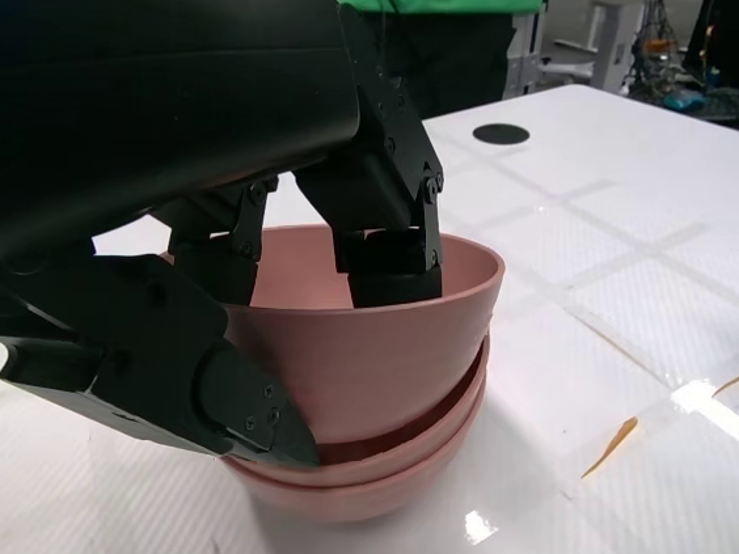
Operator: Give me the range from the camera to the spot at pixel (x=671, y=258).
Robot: About 360 mm
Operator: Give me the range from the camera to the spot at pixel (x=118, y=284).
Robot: About 80 mm
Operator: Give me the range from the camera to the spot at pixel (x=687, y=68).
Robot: About 2516 mm
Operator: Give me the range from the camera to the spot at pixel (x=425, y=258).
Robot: About 137 mm
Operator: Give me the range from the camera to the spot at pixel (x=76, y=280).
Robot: About 73 mm
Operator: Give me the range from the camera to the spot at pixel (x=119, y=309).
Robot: About 80 mm
